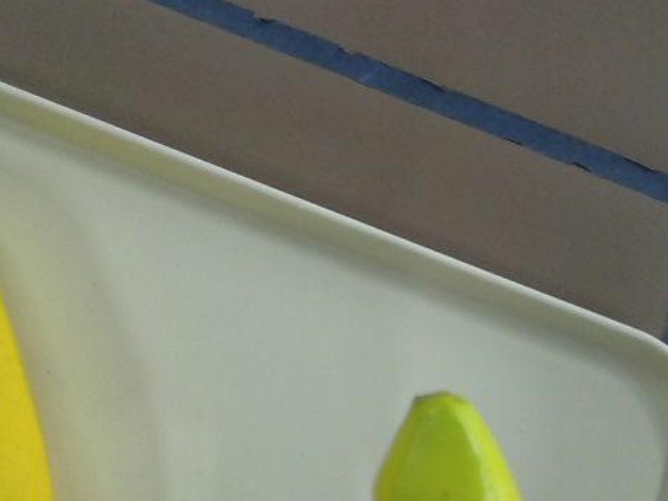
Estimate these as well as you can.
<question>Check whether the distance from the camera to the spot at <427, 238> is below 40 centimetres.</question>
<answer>yes</answer>
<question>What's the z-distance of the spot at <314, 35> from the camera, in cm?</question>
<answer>23.0 centimetres</answer>
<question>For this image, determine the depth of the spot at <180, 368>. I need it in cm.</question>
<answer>20.9 centimetres</answer>
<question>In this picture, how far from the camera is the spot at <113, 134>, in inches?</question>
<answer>8.5 inches</answer>
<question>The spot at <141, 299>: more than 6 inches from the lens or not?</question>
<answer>yes</answer>
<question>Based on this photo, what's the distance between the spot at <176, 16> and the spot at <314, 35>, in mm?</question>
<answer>47 millimetres</answer>
